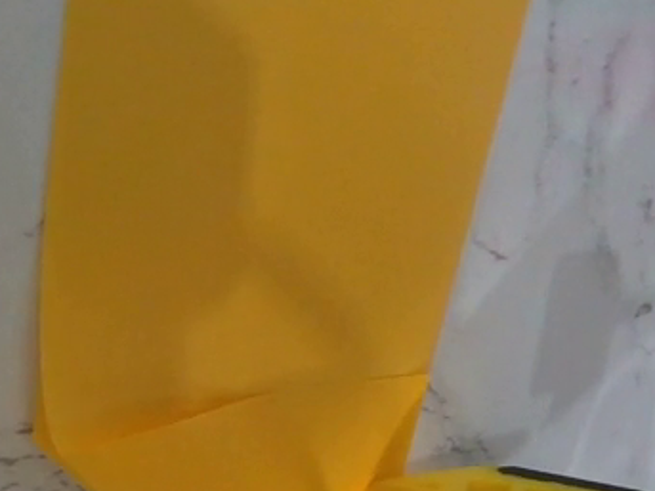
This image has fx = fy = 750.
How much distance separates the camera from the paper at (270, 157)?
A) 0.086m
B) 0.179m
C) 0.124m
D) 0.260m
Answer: C
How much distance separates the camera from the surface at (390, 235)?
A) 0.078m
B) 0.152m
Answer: B
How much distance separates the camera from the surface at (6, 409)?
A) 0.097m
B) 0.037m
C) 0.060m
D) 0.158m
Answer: A
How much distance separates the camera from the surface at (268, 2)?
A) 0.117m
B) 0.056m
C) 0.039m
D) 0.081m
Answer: A
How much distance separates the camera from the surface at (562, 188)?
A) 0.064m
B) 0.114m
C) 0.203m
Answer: C
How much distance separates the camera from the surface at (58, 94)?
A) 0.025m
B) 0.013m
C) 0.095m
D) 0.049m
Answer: C
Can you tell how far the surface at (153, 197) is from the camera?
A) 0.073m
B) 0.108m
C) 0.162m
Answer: B
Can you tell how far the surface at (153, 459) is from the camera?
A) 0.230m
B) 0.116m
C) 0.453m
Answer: B
